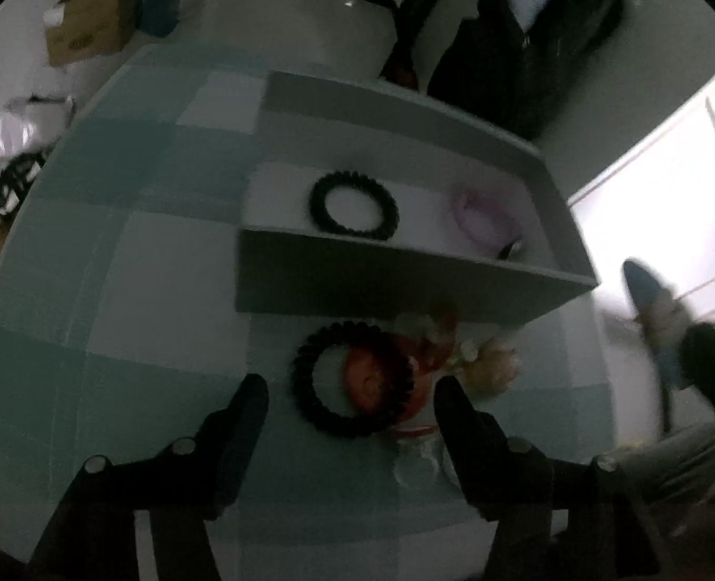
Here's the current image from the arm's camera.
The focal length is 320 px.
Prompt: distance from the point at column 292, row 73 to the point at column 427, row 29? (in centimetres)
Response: approx 127.5cm

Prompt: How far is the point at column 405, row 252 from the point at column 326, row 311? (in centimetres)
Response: It comes to 5.4cm.

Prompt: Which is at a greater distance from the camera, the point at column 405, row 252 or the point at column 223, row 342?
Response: The point at column 223, row 342 sits farther back.

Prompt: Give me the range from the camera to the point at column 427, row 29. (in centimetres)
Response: Approximately 94.2cm.

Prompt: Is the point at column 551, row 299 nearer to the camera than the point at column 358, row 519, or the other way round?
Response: The point at column 358, row 519 sits closer.

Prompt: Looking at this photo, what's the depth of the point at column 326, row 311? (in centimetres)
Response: The depth is 14.3cm.

